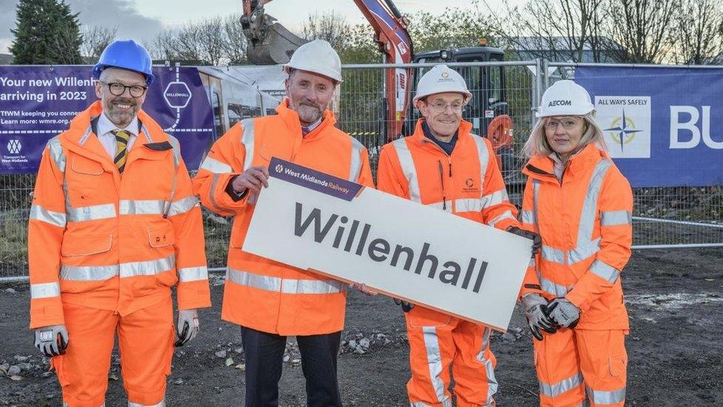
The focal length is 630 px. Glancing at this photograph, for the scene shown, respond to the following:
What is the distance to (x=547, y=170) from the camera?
11.1ft

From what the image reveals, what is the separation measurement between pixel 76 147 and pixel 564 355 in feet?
8.74

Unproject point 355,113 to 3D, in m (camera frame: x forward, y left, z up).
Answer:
(7.98, 0.07, 1.13)

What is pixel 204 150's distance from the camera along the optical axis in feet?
25.0

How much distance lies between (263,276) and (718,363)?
4027mm

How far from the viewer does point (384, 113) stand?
26.5 feet

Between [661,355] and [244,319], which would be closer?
[244,319]

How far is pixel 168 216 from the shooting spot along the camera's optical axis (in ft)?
10.7

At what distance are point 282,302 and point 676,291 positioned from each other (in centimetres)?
587

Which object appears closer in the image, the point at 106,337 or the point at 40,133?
the point at 106,337

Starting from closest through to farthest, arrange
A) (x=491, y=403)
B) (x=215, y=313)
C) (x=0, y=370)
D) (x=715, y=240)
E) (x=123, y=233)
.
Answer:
(x=123, y=233)
(x=491, y=403)
(x=0, y=370)
(x=215, y=313)
(x=715, y=240)

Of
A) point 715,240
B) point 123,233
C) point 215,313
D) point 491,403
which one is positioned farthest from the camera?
point 715,240

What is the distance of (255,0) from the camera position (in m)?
11.4

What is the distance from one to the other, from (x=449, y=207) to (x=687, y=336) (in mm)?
3544

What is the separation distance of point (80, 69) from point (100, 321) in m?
5.16

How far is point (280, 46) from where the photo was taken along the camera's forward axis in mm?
11172

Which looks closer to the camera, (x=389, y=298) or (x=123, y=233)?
(x=123, y=233)

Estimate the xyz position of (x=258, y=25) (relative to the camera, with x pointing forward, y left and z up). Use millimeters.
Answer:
(10969, 1776, 3078)

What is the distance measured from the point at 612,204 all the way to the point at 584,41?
61.4 ft

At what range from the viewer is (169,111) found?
7469mm

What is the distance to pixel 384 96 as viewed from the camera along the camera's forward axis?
821 cm

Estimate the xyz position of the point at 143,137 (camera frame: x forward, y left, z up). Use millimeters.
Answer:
(3178, 1094, 331)

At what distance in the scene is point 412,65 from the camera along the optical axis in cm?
777
